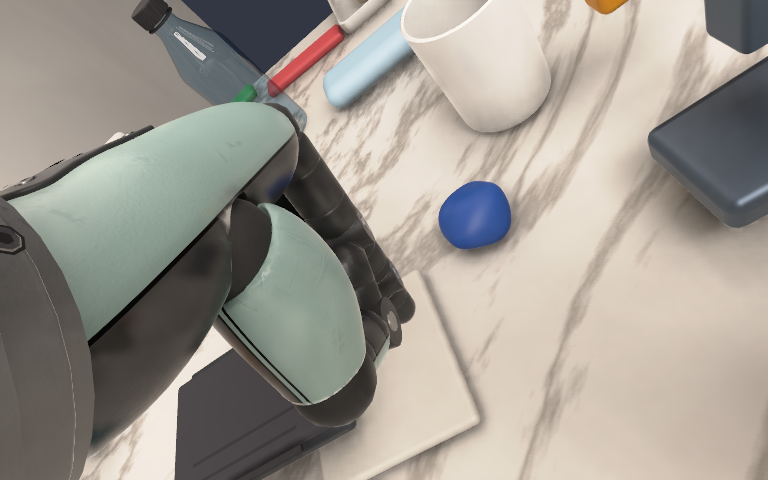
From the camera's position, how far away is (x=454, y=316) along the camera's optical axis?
11.22 inches

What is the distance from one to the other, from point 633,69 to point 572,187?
9.2cm

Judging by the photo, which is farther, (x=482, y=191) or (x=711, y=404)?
(x=482, y=191)

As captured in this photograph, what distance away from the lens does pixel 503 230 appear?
0.285 meters

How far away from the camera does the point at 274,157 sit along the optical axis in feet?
0.356

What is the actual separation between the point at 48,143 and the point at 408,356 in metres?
0.724

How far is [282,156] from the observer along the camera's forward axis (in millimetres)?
113

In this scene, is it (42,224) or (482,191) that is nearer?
(42,224)

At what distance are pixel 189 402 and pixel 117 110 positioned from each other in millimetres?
791

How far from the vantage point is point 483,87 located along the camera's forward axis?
0.294 metres

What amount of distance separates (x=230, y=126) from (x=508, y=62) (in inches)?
9.07

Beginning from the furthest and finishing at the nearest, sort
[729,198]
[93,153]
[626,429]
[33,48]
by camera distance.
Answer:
1. [33,48]
2. [626,429]
3. [729,198]
4. [93,153]

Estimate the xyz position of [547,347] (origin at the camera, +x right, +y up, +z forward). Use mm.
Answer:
(89, -58, 244)

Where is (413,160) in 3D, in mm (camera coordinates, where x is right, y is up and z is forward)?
(24, 66, 373)

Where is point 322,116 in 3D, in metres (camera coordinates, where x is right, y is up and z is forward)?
(-0.067, 0.134, 0.488)

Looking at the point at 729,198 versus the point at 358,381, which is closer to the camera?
the point at 358,381

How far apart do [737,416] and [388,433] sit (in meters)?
0.169

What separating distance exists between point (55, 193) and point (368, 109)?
39.8 centimetres

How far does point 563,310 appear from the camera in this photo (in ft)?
0.815

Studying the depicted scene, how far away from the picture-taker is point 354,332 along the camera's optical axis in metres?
0.104

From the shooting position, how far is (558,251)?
0.265m

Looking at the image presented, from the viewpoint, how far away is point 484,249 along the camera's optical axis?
11.61 inches

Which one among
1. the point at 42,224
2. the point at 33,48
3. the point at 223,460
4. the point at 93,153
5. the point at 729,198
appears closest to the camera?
the point at 42,224
